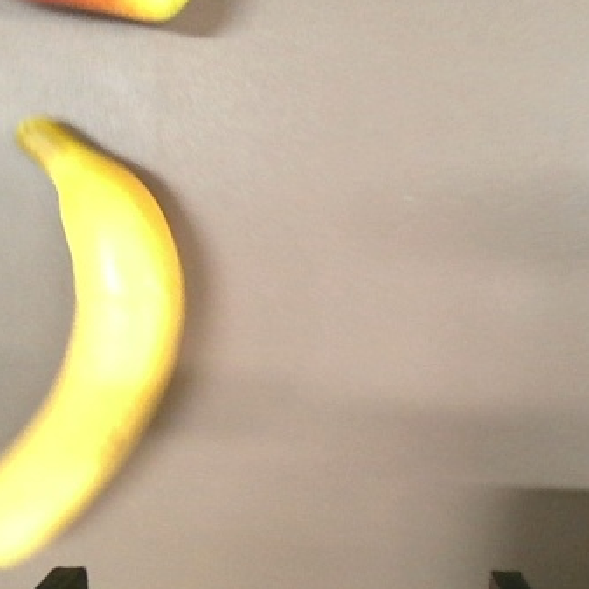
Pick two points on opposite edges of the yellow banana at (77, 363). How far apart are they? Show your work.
True span ≈ 16.0 cm
Edge pixels: (48, 541), (111, 158)
Span in pixels = √((111 - 48)² + (541 - 158)²) = 388 px
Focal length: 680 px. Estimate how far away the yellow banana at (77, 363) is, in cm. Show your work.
Depth = focal length · true span / span in pixels = 680 · 16.0 / 388 = 28.0 cm
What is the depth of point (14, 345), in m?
0.295
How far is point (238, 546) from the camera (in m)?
0.312
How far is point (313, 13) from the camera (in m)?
0.252
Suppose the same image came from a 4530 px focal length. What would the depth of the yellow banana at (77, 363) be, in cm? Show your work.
Depth = focal length · true span / span in pixels = 4530 · 16.0 / 388 = 186.8 cm
